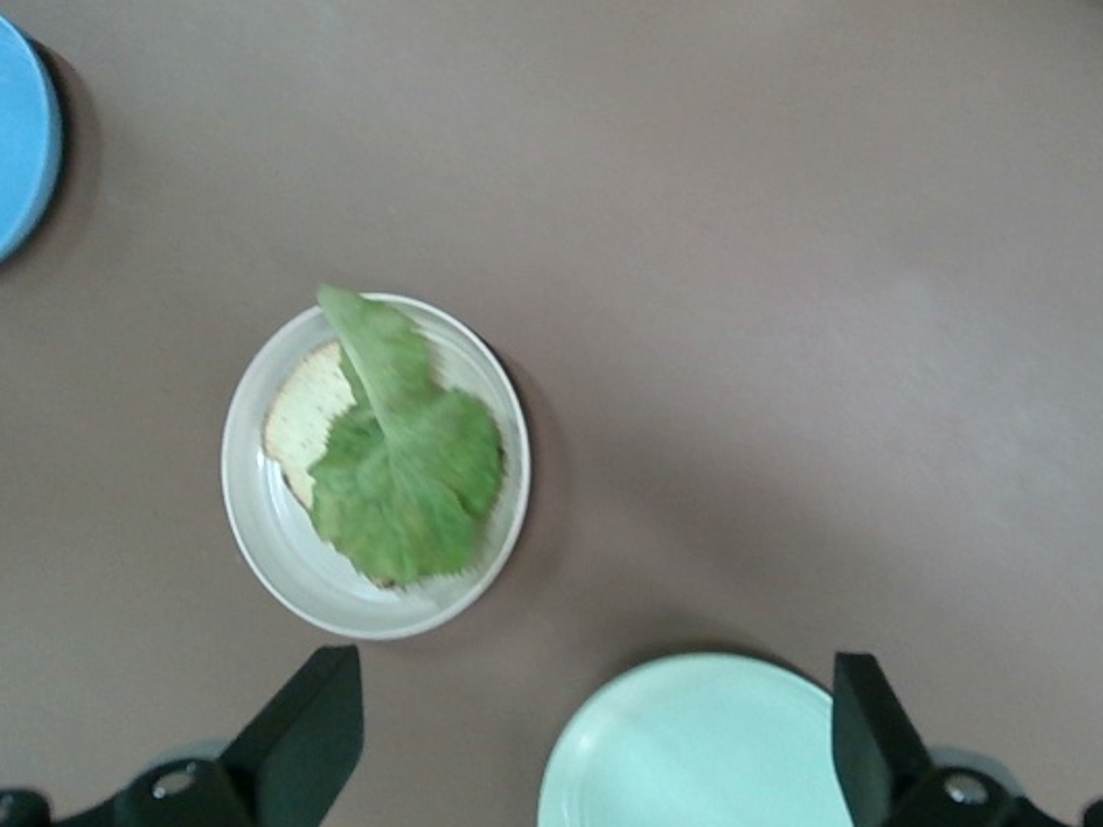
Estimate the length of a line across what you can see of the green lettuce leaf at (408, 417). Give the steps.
Physical size ≈ 15.1 cm
Endpoints: (400, 585), (413, 323)
Size in pixels = √((413 − 400)² + (585 − 323)²) = 262 px
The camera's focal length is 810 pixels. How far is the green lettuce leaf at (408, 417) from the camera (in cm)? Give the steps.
Distance = focal length × physical size / size in pixels = 810 × 15.1 / 262 = 46.7 cm
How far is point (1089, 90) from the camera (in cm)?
41.8
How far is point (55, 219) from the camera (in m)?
0.557
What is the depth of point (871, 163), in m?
0.440
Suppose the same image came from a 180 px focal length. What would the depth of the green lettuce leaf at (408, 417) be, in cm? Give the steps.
Distance = focal length × physical size / size in pixels = 180 × 15.1 / 262 = 10.4 cm
